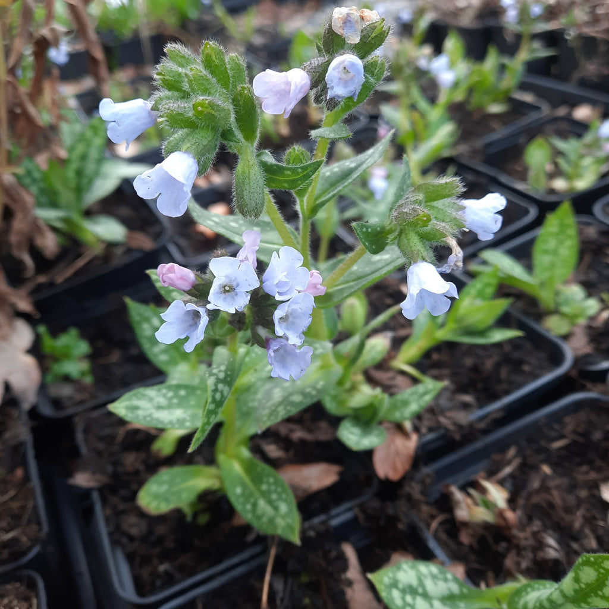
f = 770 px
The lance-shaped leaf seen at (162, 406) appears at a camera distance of 31.7 cm.
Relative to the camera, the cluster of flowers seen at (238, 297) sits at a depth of 25.5 cm.
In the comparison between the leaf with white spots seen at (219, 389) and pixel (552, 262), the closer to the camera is the leaf with white spots seen at (219, 389).
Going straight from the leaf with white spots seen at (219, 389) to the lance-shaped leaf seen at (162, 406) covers 5.7 cm.
